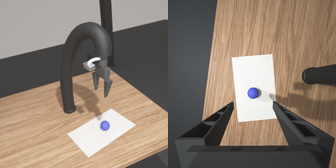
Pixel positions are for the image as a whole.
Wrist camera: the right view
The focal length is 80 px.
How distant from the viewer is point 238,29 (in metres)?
0.411

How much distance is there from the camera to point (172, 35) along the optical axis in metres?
1.184

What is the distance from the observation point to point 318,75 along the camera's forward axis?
324 mm

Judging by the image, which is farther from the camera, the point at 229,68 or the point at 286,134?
the point at 229,68

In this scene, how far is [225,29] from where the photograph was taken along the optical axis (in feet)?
1.344

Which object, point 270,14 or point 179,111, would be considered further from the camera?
point 179,111

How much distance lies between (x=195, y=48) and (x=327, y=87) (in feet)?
5.199

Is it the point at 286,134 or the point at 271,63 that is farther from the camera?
the point at 271,63

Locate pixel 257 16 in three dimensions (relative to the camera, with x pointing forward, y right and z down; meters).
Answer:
(0.410, 0.030, -0.347)

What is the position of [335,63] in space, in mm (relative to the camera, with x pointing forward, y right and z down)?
(429, 452, -111)

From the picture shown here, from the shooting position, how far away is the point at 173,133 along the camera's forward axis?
1.244 metres

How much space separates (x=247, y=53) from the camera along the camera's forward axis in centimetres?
41.7

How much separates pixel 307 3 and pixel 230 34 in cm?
43.2

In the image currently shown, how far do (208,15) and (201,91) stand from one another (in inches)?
45.48

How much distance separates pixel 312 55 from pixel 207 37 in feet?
4.514

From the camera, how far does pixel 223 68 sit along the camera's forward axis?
1.369 ft

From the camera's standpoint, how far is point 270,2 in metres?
0.409
